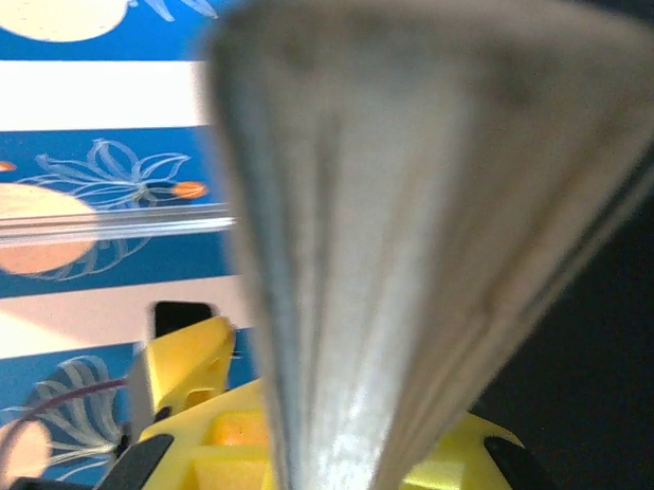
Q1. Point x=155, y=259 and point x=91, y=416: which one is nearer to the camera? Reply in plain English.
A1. point x=91, y=416

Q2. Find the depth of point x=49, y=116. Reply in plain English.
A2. Roughly 541 mm.

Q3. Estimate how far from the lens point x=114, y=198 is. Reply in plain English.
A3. I'd say 751 mm.

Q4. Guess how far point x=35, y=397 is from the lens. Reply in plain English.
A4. 687 mm from the camera.

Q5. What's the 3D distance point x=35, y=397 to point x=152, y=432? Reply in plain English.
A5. That's roughly 805 mm.

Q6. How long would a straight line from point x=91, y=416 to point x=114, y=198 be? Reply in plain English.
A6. I get 378 mm.

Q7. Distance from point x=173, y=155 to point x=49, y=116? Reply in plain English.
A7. Just about 173 mm.

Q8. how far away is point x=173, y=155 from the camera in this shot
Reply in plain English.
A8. I'd estimate 662 mm.

